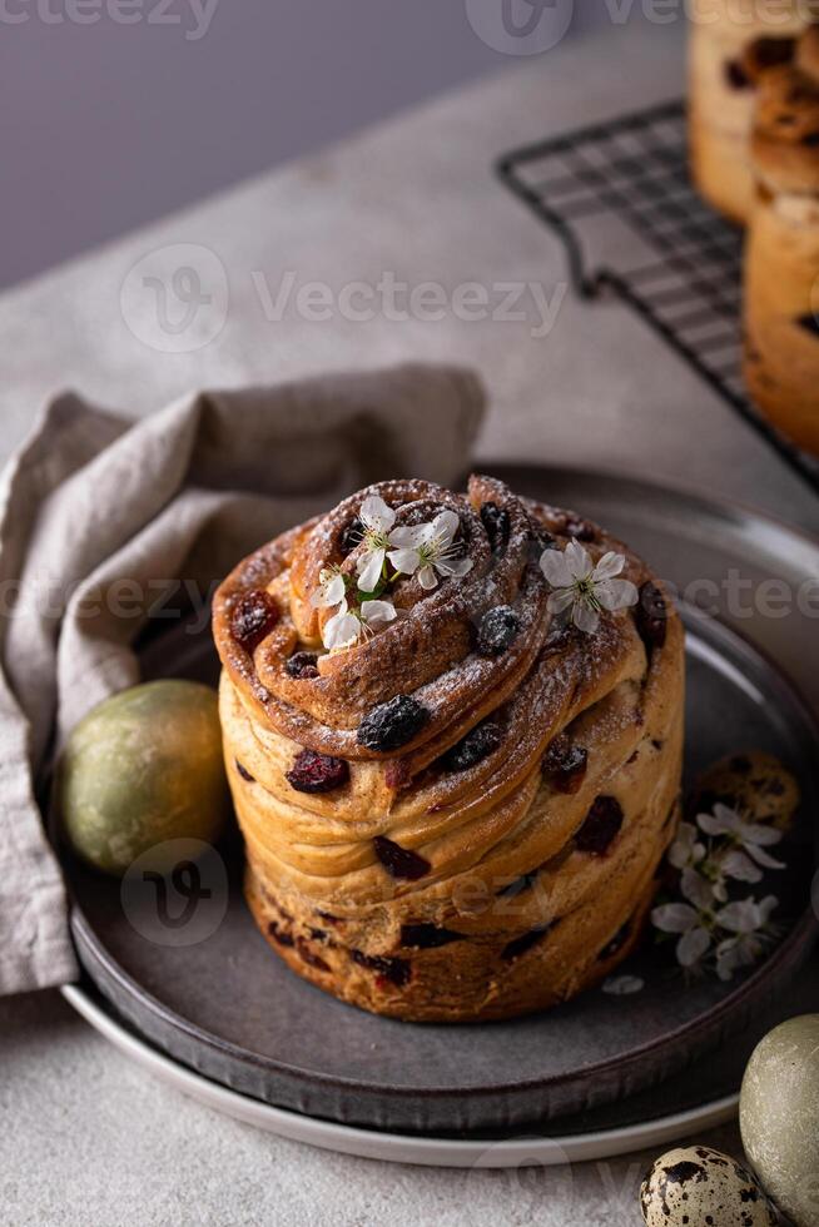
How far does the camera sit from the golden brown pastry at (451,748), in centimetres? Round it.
54 centimetres.
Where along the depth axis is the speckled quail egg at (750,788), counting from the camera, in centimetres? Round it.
Roughly 61 centimetres from the viewpoint.
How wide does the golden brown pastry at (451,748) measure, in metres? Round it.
Something like 0.11 metres.
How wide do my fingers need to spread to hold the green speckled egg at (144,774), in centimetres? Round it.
My estimate is 5 centimetres.
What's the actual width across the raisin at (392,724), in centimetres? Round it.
About 1 centimetre across.
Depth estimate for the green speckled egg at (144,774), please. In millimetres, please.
Somewhere near 604 millimetres.
